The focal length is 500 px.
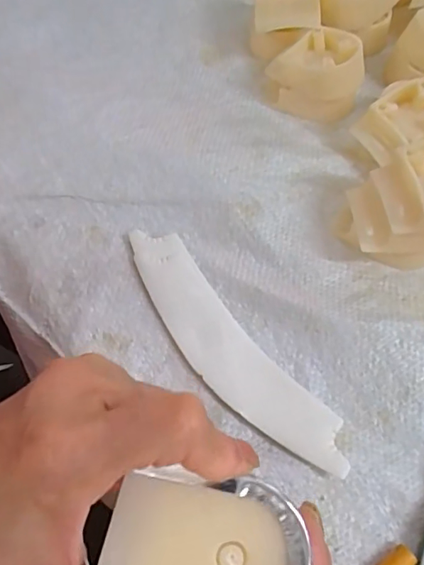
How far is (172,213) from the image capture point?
314 mm

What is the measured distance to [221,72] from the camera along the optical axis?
0.37 meters

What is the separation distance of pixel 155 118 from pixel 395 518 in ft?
0.90

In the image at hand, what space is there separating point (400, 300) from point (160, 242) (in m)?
0.14

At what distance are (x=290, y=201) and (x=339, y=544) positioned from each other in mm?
189

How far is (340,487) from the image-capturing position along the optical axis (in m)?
0.25

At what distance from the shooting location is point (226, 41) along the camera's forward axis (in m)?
0.38

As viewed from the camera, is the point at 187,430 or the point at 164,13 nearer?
the point at 187,430

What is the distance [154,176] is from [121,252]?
5.4 centimetres

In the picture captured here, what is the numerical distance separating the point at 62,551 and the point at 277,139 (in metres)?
0.27

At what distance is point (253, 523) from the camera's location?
0.543ft

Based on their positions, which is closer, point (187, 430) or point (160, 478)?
point (187, 430)

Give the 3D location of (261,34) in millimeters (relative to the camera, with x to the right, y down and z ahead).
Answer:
(35, -179, 347)

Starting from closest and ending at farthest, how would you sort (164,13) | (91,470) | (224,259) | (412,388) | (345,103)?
(91,470), (412,388), (224,259), (345,103), (164,13)

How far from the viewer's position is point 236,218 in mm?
308

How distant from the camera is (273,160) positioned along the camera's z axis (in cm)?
32.3

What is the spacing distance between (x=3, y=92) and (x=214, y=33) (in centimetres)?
17.0

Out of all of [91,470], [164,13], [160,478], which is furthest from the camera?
[164,13]

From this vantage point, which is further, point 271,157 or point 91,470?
point 271,157

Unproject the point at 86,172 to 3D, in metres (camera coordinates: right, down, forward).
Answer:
(-0.081, -0.071, 0.315)

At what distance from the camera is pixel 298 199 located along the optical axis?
31.5 centimetres

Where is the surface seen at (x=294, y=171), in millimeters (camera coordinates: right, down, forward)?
(54, -73, 322)

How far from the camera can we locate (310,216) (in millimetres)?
312
